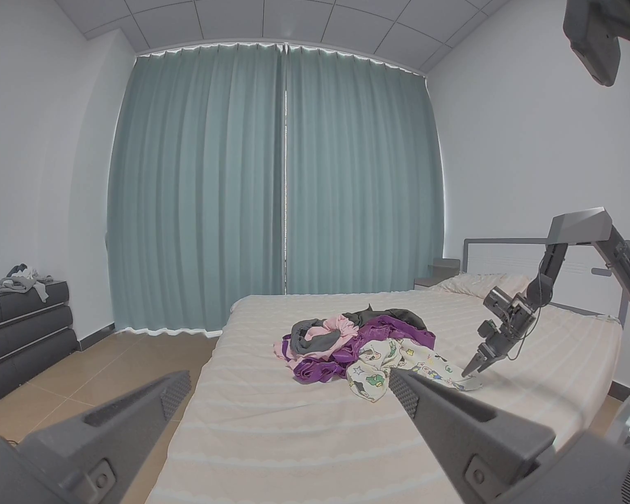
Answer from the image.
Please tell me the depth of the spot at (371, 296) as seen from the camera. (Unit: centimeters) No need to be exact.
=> About 148 cm
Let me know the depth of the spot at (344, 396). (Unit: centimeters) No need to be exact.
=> About 42 cm
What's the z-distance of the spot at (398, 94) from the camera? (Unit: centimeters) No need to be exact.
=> About 201 cm
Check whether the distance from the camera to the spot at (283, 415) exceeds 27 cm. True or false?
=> True
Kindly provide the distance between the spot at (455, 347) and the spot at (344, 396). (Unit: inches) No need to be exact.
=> About 19 in
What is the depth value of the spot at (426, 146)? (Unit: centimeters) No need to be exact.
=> About 208 cm
